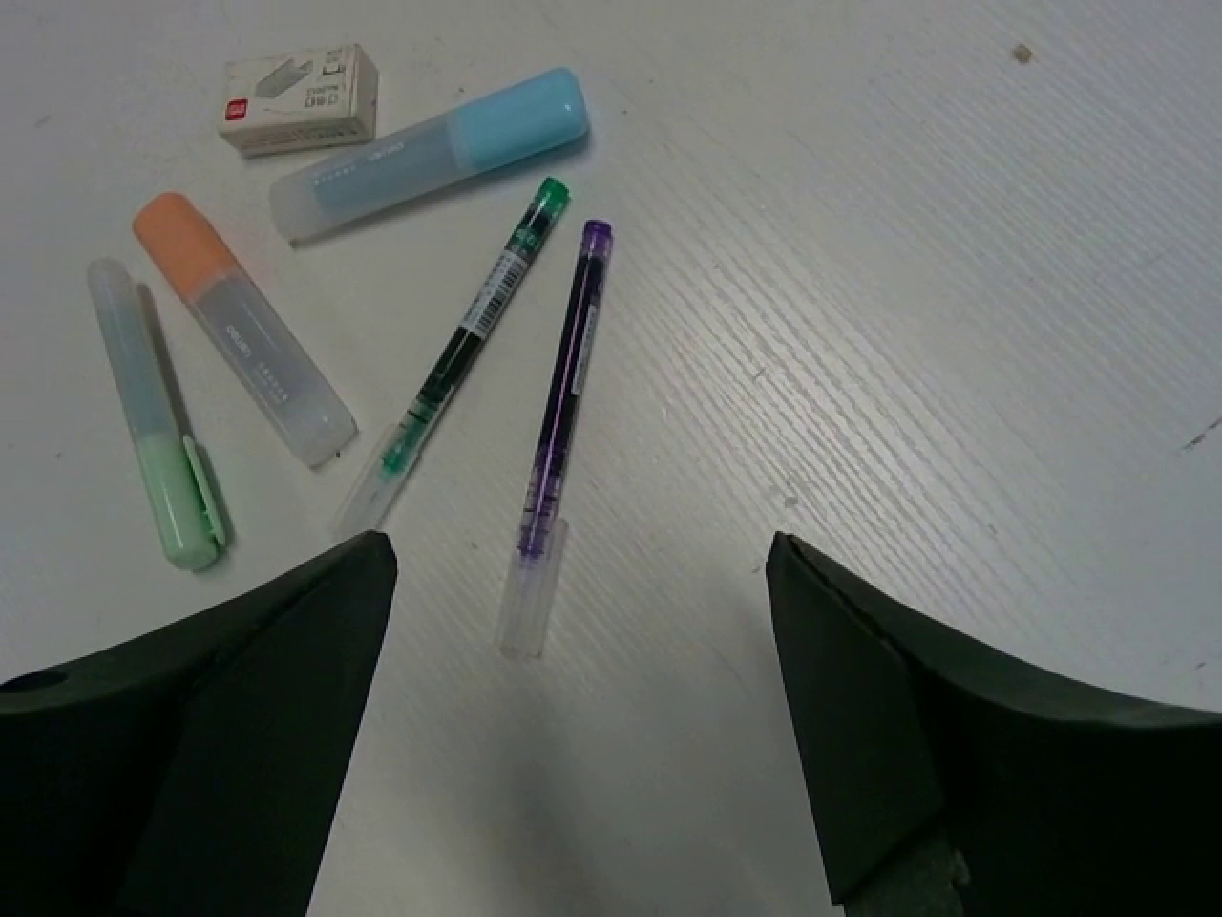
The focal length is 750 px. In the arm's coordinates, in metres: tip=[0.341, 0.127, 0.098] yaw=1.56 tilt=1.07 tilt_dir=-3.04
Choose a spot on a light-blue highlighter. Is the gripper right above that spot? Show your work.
Light-blue highlighter: at (537, 115)
Going straight down, the gripper lands at: (645, 569)
Error right in the picture ~ -0.032 m
Error up in the picture ~ 0.146 m
Picture right, in the arm's axes = (cos(yaw), sin(yaw)) = (cos(1.56), sin(1.56)) = (0.011, 1.000)
Picture up, in the arm's axes = (-sin(yaw), cos(yaw)) = (-1.000, 0.011)
Move = error right * picture right + error up * picture up = -0.032 * (0.011, 1.000) + 0.146 * (-1.000, 0.011) = (-0.146, -0.030) m
New position = tip + move = (0.341, 0.127) + (-0.146, -0.030) = (0.195, 0.097) m
Distance to move = sqrt((-0.146)**2 + (-0.030)**2) = 0.149 m
Lined up (within 0.02 m)? 0.149 >= 0.02, so no
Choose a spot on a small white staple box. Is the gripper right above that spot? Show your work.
Small white staple box: at (302, 100)
Going straight down, the gripper lands at: (645, 569)
Error right in the picture ~ -0.121 m
Error up in the picture ~ 0.166 m
Picture right, in the arm's axes = (cos(yaw), sin(yaw)) = (cos(1.56), sin(1.56)) = (0.011, 1.000)
Picture up, in the arm's axes = (-sin(yaw), cos(yaw)) = (-1.000, 0.011)
Move = error right * picture right + error up * picture up = -0.121 * (0.011, 1.000) + 0.166 * (-1.000, 0.011) = (-0.167, -0.119) m
New position = tip + move = (0.341, 0.127) + (-0.167, -0.119) = (0.174, 0.008) m
Distance to move = sqrt((-0.167)**2 + (-0.119)**2) = 0.205 m
Lined up (within 0.02 m)? 0.205 >= 0.02, so no
